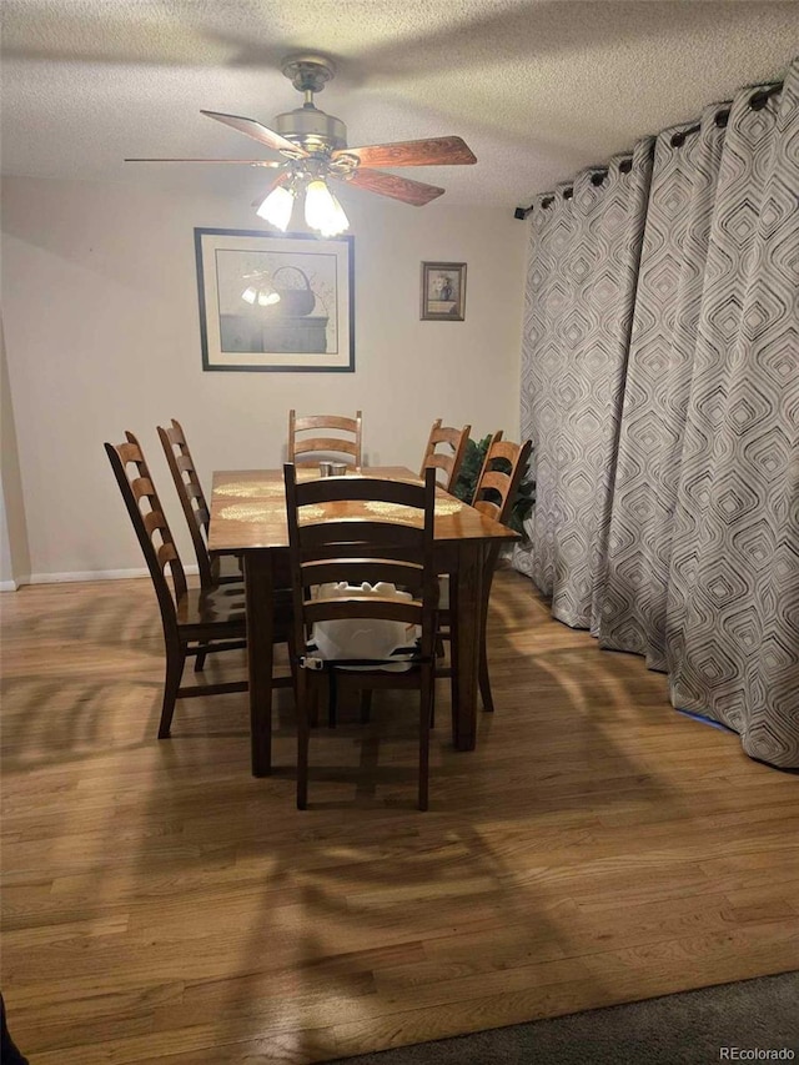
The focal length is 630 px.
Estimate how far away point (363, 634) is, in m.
1.982
